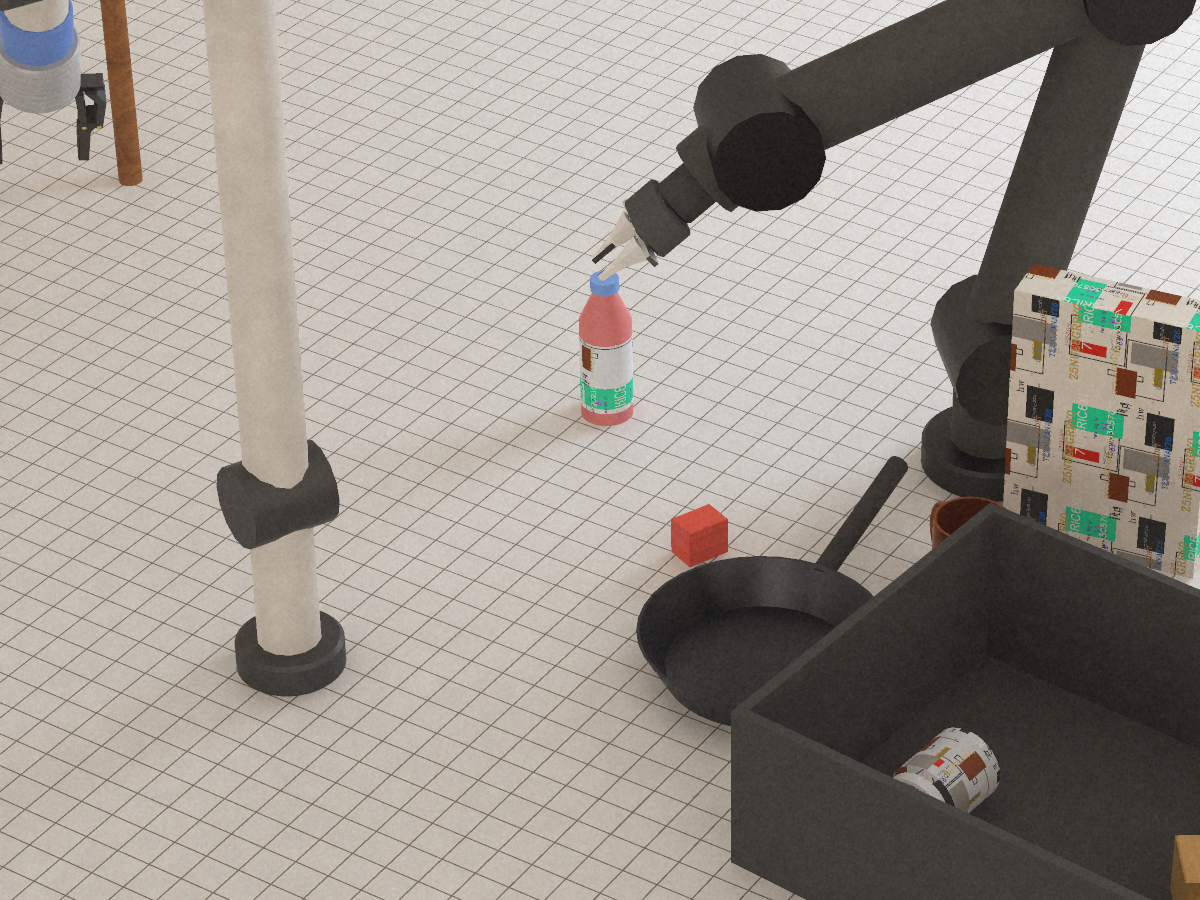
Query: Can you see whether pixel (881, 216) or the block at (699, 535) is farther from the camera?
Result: pixel (881, 216)
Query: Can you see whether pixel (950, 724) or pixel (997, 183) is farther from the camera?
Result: pixel (997, 183)
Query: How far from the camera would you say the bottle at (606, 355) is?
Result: 3.85 meters
